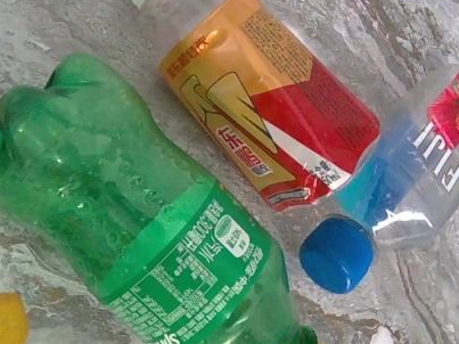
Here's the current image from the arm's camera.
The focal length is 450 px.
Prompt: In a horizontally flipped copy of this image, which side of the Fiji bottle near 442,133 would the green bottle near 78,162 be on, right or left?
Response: Right

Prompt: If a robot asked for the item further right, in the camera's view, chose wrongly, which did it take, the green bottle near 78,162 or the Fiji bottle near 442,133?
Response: The green bottle

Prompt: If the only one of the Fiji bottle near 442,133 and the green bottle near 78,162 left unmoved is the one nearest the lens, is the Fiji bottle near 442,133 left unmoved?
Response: No

